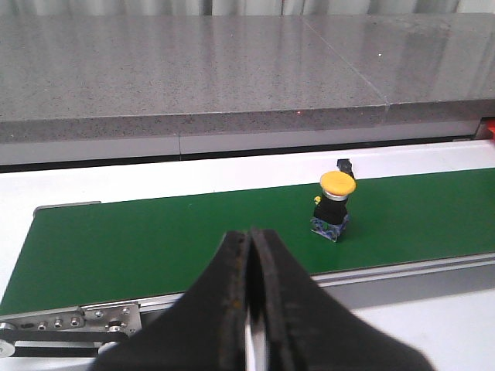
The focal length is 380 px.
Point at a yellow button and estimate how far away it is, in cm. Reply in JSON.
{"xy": [337, 183], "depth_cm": 40.4}
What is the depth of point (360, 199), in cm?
49.4
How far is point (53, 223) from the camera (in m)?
0.446
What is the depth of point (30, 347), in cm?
34.4
